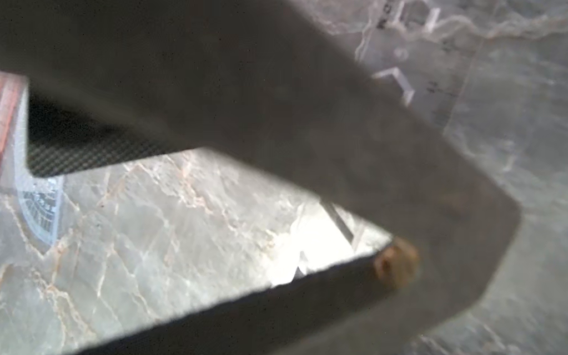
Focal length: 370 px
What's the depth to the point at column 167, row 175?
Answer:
14.6 cm.
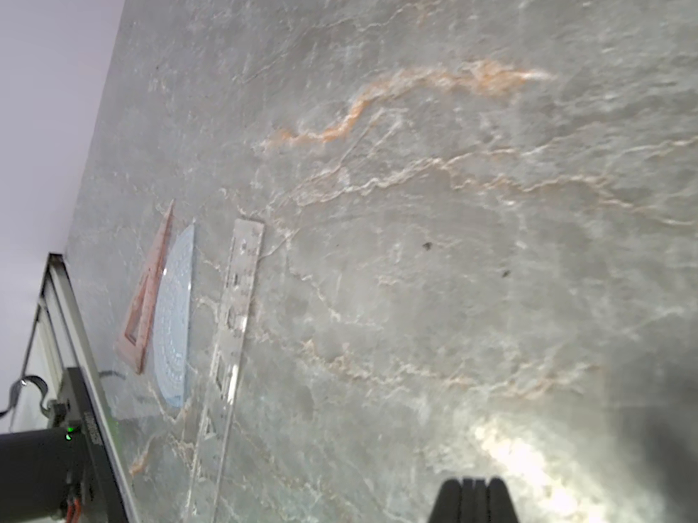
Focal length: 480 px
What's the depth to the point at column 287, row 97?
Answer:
26.4 cm.
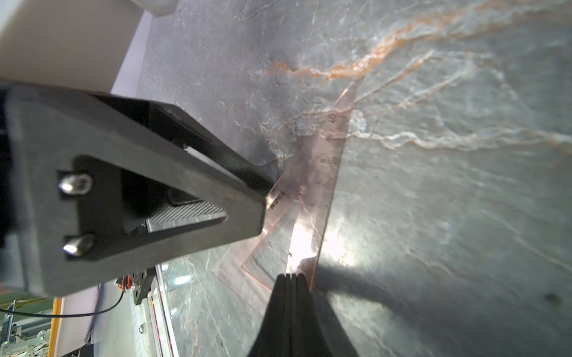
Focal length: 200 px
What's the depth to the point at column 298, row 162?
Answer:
10.8 cm.
